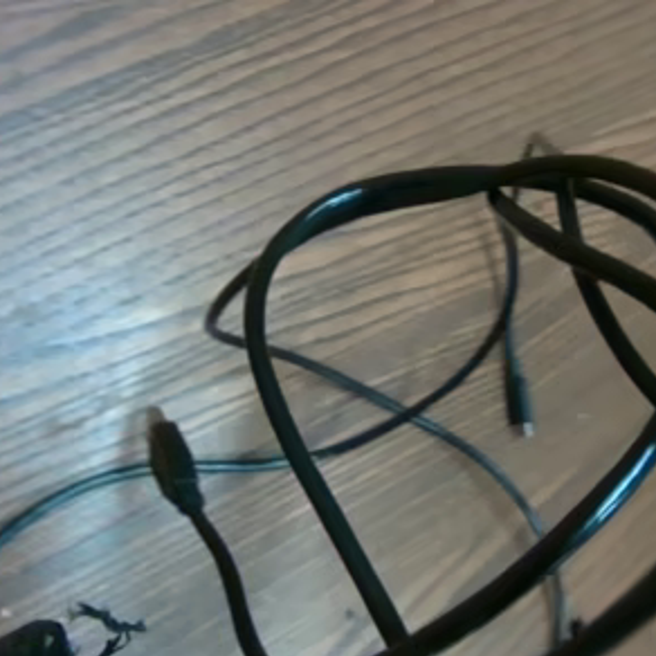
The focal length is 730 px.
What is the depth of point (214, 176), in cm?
31.7
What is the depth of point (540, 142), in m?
0.410
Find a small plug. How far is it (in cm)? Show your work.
Pixel: (171, 459)
Endpoints: (148, 416), (196, 511)
Size in the image = √((196 - 148)² + (511 - 416)²) = 106 px
True size ≈ 4.3 cm
Distance = focal length · true size / size in the image = 730 · 4.3 / 106 = 29.6 cm
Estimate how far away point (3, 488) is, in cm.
26.8
